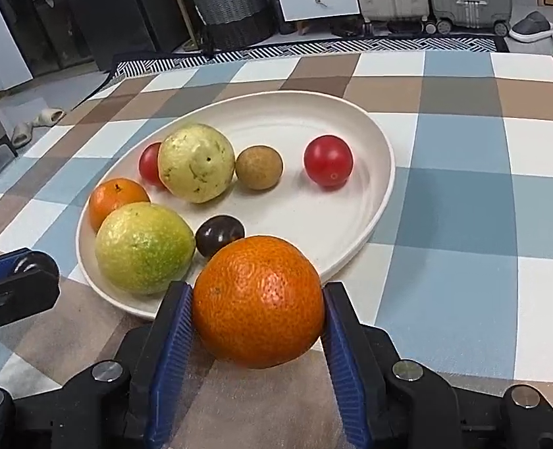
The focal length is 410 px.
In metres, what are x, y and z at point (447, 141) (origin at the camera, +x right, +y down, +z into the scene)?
(0.117, -0.054, 0.254)

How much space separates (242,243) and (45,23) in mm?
3176

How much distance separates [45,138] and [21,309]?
0.367 m

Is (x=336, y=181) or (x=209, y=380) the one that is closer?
(x=209, y=380)

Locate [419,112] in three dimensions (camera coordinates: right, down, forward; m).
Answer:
(0.110, -0.084, 0.286)

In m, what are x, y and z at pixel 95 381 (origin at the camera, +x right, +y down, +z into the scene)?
(-0.037, 0.034, 0.074)

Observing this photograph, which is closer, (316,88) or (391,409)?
(391,409)

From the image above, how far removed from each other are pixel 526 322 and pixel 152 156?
25.3 centimetres

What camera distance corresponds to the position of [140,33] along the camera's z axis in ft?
6.734

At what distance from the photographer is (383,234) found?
0.698 ft

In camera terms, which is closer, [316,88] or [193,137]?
[193,137]

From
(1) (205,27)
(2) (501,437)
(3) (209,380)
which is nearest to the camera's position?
(2) (501,437)

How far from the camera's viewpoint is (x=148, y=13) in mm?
1959

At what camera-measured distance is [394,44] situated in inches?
59.62

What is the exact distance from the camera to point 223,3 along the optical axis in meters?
1.790

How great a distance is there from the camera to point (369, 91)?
325 millimetres

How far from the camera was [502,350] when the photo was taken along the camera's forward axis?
149 millimetres

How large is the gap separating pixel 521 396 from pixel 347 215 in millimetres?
162

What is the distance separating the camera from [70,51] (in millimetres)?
2511

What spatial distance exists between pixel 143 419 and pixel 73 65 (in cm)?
322.2

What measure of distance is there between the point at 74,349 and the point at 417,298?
187mm

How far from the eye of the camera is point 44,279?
176 millimetres

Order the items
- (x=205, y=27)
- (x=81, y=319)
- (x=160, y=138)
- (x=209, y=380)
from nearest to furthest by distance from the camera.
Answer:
1. (x=209, y=380)
2. (x=81, y=319)
3. (x=160, y=138)
4. (x=205, y=27)
